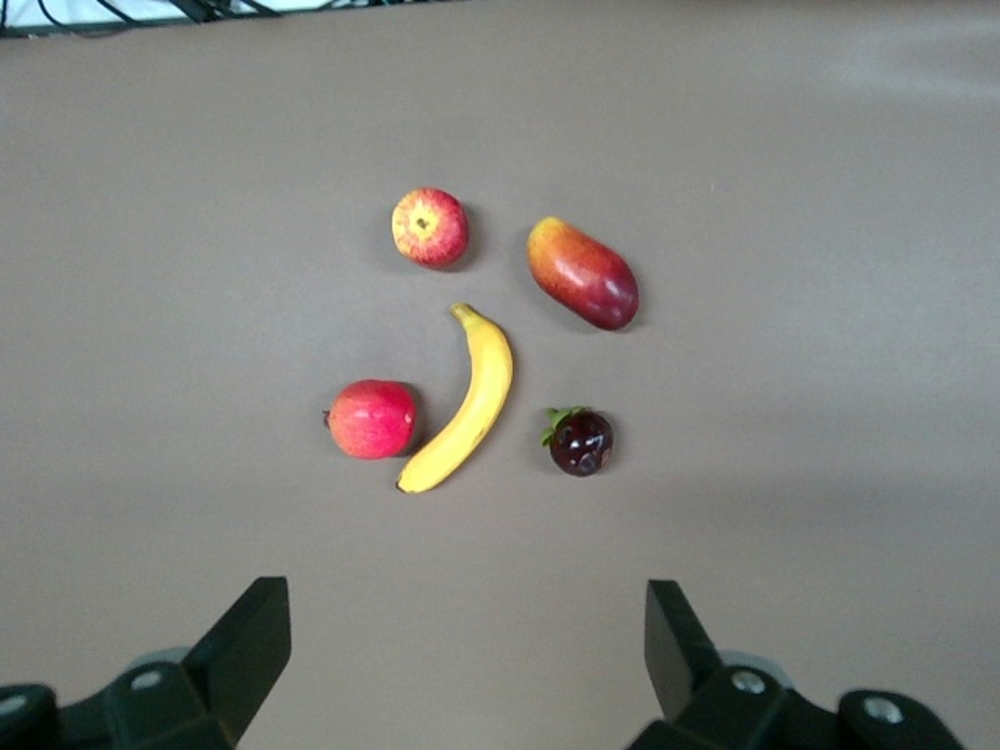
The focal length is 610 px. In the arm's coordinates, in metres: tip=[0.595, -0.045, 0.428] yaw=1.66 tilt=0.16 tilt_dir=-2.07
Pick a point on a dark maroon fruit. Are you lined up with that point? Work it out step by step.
Dark maroon fruit: at (578, 442)
Spot straight below the gripper: (550, 448)
Error right in the picture ≈ 0.026 m
Error up in the picture ≈ 0.006 m
Picture right, in the arm's axes = (cos(yaw), sin(yaw)) = (cos(1.66), sin(1.66)) = (-0.089, 0.996)
Picture up, in the arm's axes = (-sin(yaw), cos(yaw)) = (-0.996, -0.089)
Move = error right * picture right + error up * picture up = 0.026 * (-0.089, 0.996) + 0.006 * (-0.996, -0.089) = (-0.008, 0.025) m
New position = tip + move = (0.595, -0.045) + (-0.008, 0.025) = (0.587, -0.020) m
Length of the move = sqrt((-0.008)^2 + 0.025^2) = 0.026 m
Lined up (within 0.02 m)? 0.026 >= 0.02, so no
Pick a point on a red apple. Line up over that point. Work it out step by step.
Red apple: at (430, 227)
Spot straight below the gripper: (550, 448)
Error right in the picture ≈ -0.101 m
Error up in the picture ≈ 0.200 m
Picture right, in the arm's axes = (cos(yaw), sin(yaw)) = (cos(1.66), sin(1.66)) = (-0.089, 0.996)
Picture up, in the arm's axes = (-sin(yaw), cos(yaw)) = (-0.996, -0.089)
Move = error right * picture right + error up * picture up = -0.101 * (-0.089, 0.996) + 0.200 * (-0.996, -0.089) = (-0.190, -0.118) m
New position = tip + move = (0.595, -0.045) + (-0.190, -0.118) = (0.405, -0.163) m
Length of the move = sqrt((-0.190)^2 + (-0.118)^2) = 0.224 m
Lined up before moving (within 0.02 m)? 0.224 >= 0.02, so no
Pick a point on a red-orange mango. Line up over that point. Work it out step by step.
Red-orange mango: at (582, 271)
Spot straight below the gripper: (550, 448)
Error right in the picture ≈ 0.031 m
Error up in the picture ≈ 0.157 m
Picture right, in the arm's axes = (cos(yaw), sin(yaw)) = (cos(1.66), sin(1.66)) = (-0.089, 0.996)
Picture up, in the arm's axes = (-sin(yaw), cos(yaw)) = (-0.996, -0.089)
Move = error right * picture right + error up * picture up = 0.031 * (-0.089, 0.996) + 0.157 * (-0.996, -0.089) = (-0.159, 0.017) m
New position = tip + move = (0.595, -0.045) + (-0.159, 0.017) = (0.436, -0.028) m
Length of the move = sqrt((-0.159)^2 + 0.017^2) = 0.160 m
Lined up before moving (within 0.02 m)? 0.160 >= 0.02, so no
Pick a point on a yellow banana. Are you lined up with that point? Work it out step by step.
Yellow banana: at (469, 405)
Spot straight below the gripper: (550, 448)
Error right in the picture ≈ -0.076 m
Error up in the picture ≈ 0.040 m
Picture right, in the arm's axes = (cos(yaw), sin(yaw)) = (cos(1.66), sin(1.66)) = (-0.089, 0.996)
Picture up, in the arm's axes = (-sin(yaw), cos(yaw)) = (-0.996, -0.089)
Move = error right * picture right + error up * picture up = -0.076 * (-0.089, 0.996) + 0.040 * (-0.996, -0.089) = (-0.033, -0.079) m
New position = tip + move = (0.595, -0.045) + (-0.033, -0.079) = (0.562, -0.124) m
Length of the move = sqrt((-0.033)^2 + (-0.079)^2) = 0.086 m
Lined up (within 0.02 m)? 0.086 >= 0.02, so no
